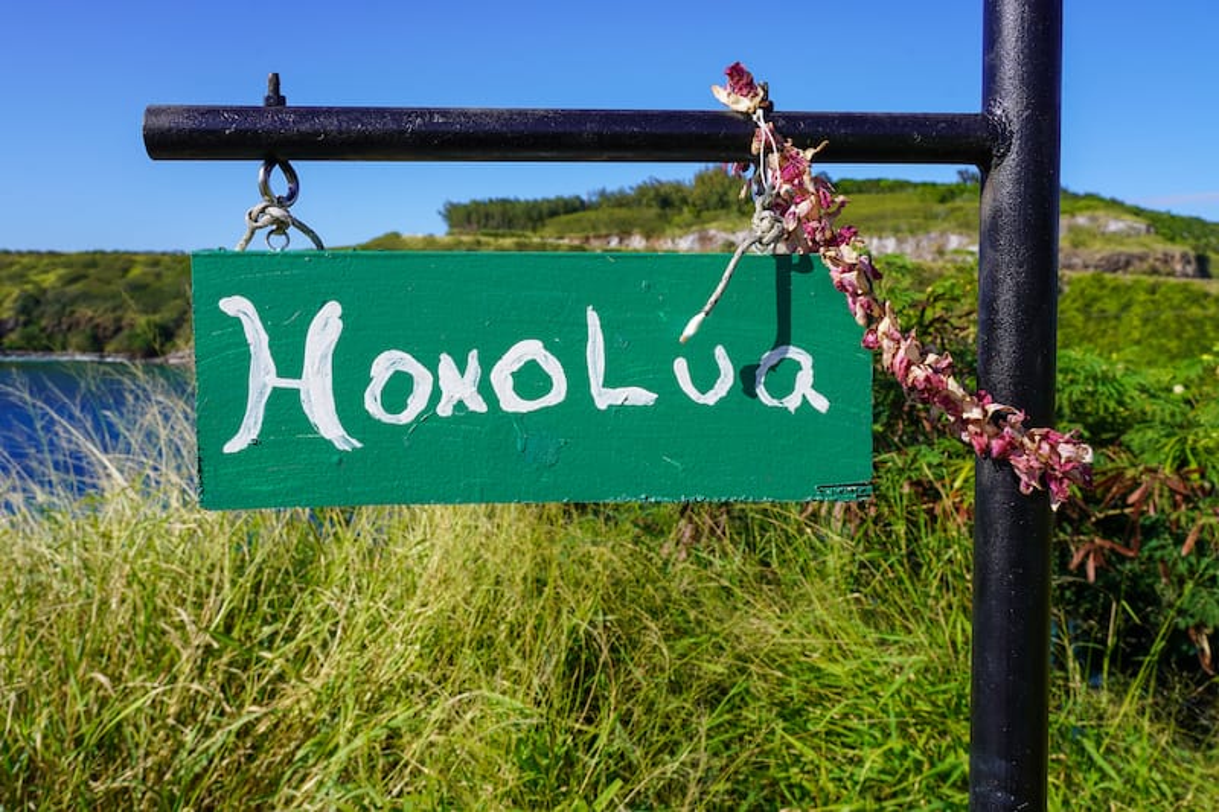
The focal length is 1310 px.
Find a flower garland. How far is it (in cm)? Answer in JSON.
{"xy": [879, 319], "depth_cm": 95.8}
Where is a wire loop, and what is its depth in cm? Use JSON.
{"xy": [276, 210], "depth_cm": 98.1}
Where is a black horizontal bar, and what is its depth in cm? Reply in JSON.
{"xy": [552, 136], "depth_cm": 97.9}
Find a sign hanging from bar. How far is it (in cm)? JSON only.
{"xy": [526, 380], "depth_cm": 99.0}
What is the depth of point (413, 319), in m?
0.986
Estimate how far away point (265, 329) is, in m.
0.977
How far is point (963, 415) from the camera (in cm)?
95.3
